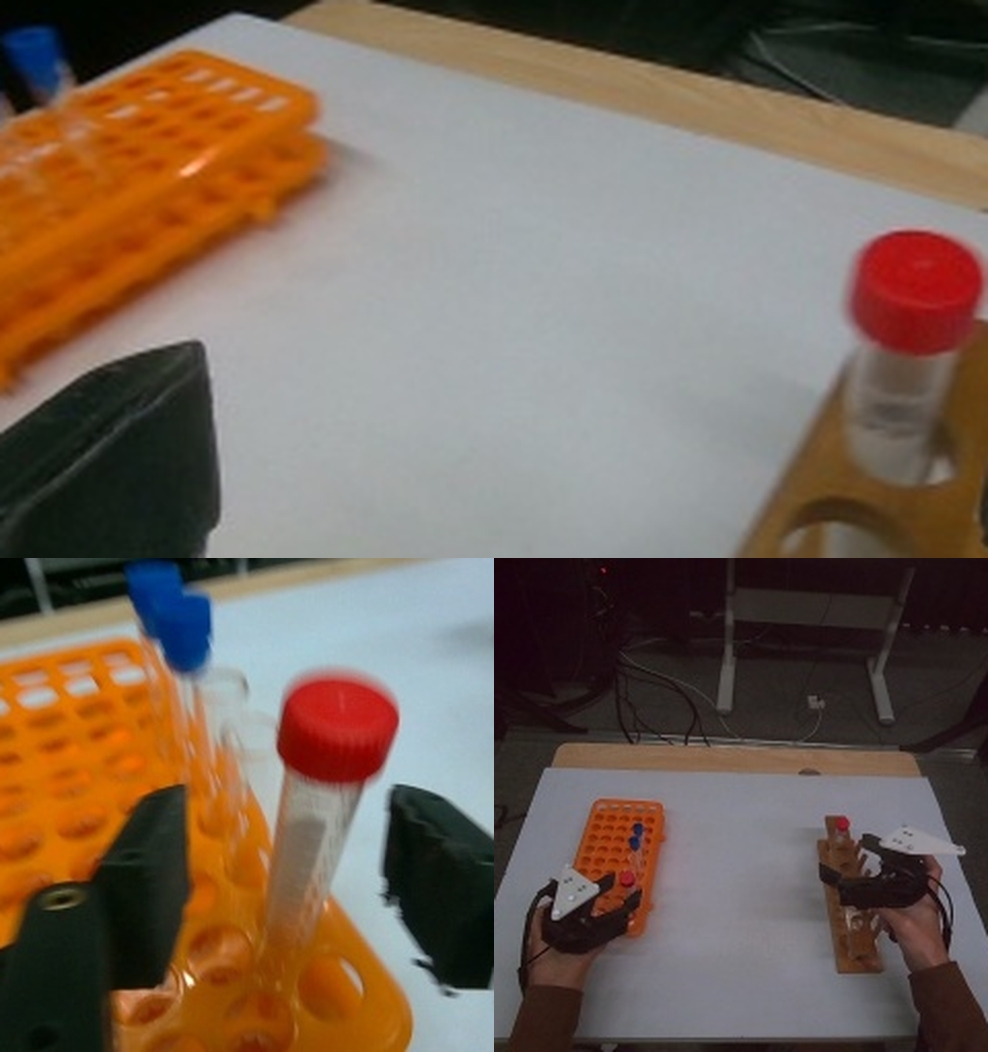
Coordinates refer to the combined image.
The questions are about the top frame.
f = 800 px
pixel x=585, y=475 depth ... 0.263 meters
pixel x=794, y=177 camera range ... 0.379 meters
nearer item, pixel x=221, y=112 vs pixel x=816, y=435 ... pixel x=816, y=435
